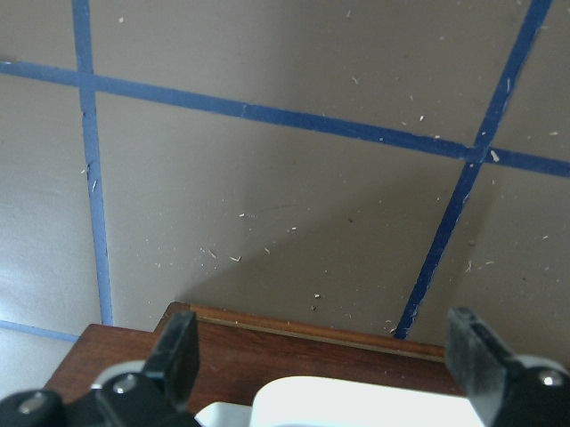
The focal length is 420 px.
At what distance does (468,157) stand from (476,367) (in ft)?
0.525

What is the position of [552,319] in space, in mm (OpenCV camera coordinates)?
(188, 78, 300)

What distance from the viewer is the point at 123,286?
13.09 inches

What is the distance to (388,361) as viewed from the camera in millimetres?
309

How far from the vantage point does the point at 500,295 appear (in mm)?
295

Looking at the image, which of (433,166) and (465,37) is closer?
(465,37)

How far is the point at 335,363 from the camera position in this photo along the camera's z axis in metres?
0.302

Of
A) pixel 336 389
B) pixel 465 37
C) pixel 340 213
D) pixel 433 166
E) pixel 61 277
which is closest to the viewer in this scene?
pixel 336 389

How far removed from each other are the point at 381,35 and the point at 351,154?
69 millimetres

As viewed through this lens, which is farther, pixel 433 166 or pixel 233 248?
pixel 233 248

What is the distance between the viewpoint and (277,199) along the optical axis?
277 millimetres

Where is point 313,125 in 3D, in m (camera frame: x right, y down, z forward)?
(0.012, -0.052, 0.249)

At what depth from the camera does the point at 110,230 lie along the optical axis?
30.6 centimetres

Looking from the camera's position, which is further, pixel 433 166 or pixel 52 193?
pixel 52 193

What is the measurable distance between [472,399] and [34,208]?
30.9 cm

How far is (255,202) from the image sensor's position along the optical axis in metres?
0.280

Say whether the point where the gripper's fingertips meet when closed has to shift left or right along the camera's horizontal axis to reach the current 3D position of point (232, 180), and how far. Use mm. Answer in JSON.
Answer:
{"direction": "left", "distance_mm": 51}

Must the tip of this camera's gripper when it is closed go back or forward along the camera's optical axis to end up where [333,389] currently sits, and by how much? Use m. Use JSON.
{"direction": "forward", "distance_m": 0.036}

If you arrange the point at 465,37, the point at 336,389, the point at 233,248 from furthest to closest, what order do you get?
the point at 233,248 > the point at 465,37 > the point at 336,389

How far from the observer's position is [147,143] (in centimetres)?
26.8

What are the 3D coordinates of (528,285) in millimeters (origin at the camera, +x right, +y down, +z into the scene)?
(163, 50, 287)

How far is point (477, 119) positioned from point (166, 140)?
188mm

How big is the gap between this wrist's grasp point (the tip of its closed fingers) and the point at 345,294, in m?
0.157

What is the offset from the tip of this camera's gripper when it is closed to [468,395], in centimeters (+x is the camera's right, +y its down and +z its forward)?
(4.1, 1.6, -3.5)

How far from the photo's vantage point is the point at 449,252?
0.282 metres

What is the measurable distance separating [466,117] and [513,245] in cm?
9.7

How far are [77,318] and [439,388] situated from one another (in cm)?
29.9
